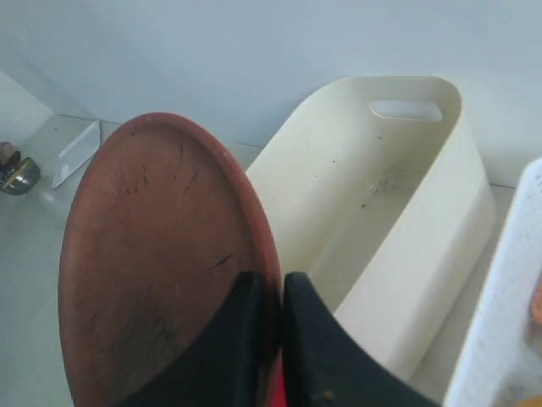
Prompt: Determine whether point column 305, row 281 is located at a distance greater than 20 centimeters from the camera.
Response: Nope

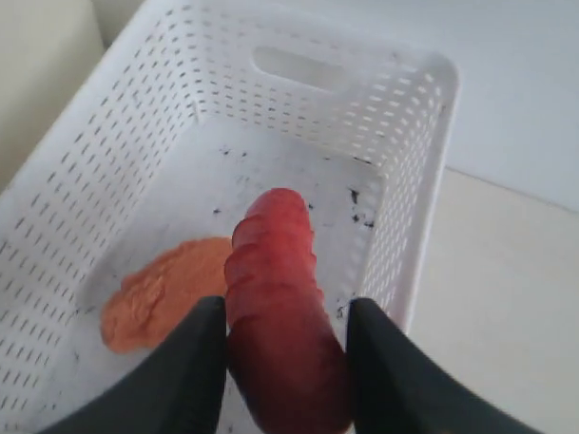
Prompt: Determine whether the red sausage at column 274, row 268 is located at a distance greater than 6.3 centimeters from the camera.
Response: Yep

